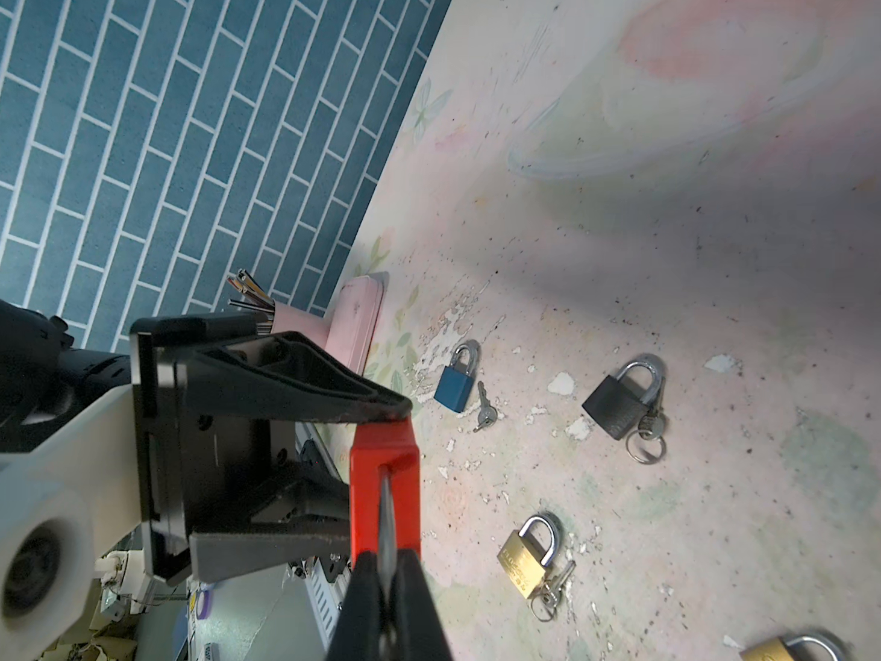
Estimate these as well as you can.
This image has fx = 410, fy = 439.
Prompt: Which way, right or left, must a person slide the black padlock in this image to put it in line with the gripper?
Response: Left.

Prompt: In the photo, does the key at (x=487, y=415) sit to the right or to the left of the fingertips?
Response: Right.

